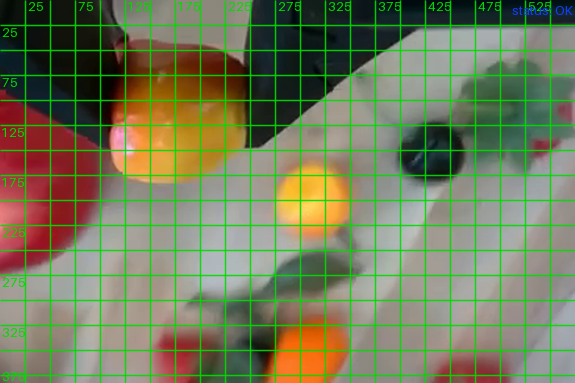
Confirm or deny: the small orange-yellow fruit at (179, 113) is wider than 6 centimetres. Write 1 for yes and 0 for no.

0

